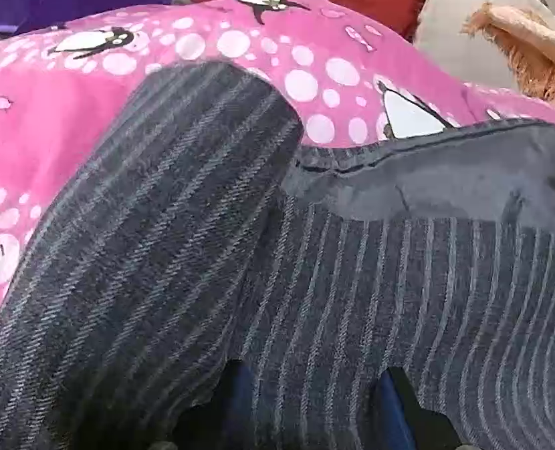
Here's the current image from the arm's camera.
Q1. Tell me the distance from the viewpoint to the spot at pixel (x=38, y=11).
A1. about 34.1 centimetres

Q2. how far the spot at pixel (x=147, y=68) from the spot at pixel (x=62, y=89)
A2. about 4.5 centimetres

Q3. How far back from the lens is the spot at pixel (x=200, y=53)?
A3. about 20.2 centimetres

